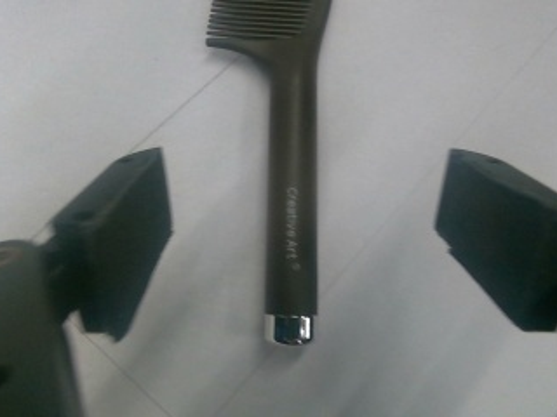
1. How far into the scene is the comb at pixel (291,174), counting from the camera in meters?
approx. 0.135 metres
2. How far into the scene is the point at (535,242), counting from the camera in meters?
approx. 0.074 metres
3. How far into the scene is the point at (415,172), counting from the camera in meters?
approx. 0.161 metres
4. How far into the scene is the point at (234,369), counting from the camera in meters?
approx. 0.141 metres
